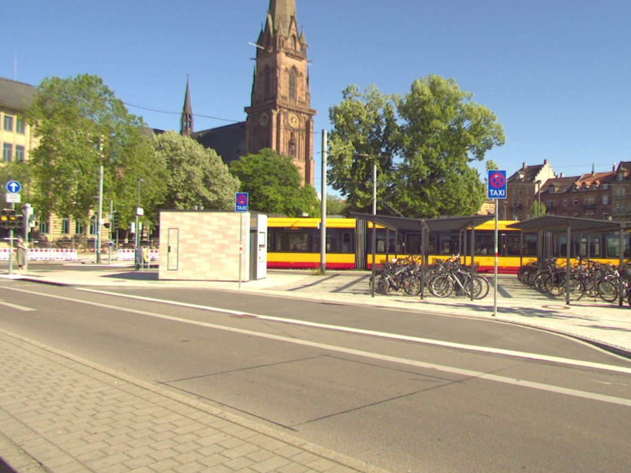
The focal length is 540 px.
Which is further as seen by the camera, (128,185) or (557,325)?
(128,185)

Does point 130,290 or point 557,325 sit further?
point 130,290

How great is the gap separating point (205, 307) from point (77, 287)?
8231 mm

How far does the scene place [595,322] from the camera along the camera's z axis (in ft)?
37.1

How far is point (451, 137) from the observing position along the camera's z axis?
62901mm

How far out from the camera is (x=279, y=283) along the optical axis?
2382 centimetres

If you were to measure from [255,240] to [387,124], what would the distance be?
4414cm

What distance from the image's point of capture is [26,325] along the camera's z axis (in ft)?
33.9

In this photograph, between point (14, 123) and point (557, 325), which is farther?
point (14, 123)

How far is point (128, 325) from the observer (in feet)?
35.6

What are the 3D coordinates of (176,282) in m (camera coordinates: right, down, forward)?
(-5.55, 1.79, 22.87)

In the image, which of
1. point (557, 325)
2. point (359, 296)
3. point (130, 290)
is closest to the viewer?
point (557, 325)

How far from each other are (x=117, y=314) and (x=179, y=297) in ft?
13.7

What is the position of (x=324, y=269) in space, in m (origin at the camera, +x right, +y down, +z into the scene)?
(0.49, 1.59, 26.76)

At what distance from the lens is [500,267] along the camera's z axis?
102ft

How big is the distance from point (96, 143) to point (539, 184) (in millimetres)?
59800

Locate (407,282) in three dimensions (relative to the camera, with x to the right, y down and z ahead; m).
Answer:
(2.88, 1.39, 16.64)

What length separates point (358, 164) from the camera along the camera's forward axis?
201ft

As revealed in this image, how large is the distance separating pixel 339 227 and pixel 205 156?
49881mm

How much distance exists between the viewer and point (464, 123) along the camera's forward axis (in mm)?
59708

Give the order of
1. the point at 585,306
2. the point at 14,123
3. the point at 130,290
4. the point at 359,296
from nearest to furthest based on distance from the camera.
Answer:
1. the point at 585,306
2. the point at 359,296
3. the point at 130,290
4. the point at 14,123

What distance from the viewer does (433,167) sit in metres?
57.6

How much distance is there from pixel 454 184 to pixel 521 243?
35.9 metres
